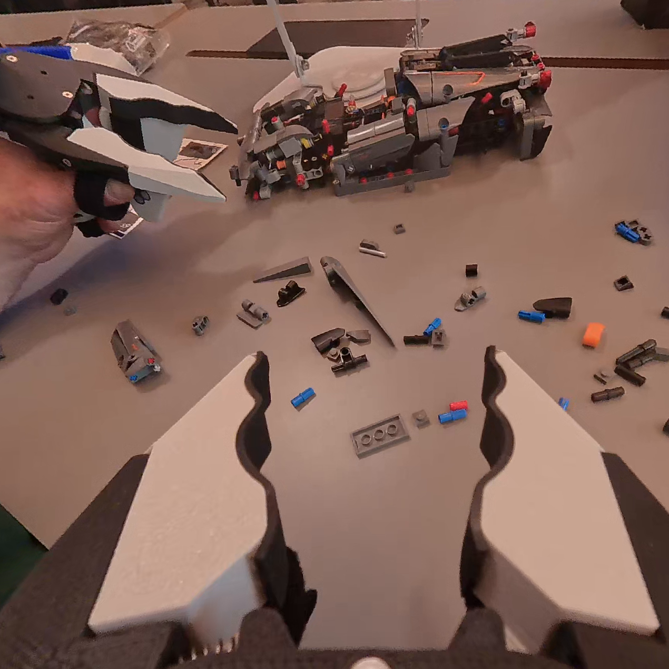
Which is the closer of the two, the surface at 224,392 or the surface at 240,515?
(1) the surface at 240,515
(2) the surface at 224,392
(1) the surface at 240,515
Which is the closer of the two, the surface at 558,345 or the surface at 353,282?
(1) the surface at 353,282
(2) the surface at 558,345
(2) the surface at 558,345
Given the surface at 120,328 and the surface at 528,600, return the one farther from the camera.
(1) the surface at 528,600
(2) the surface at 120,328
(2) the surface at 120,328
